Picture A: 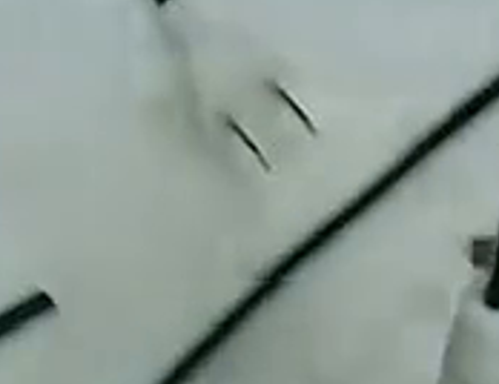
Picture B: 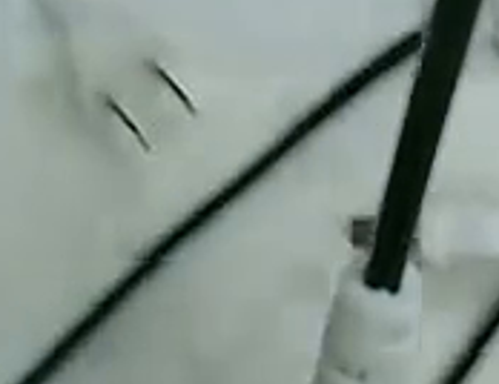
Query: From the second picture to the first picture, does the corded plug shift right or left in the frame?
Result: right
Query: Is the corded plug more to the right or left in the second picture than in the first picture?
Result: left
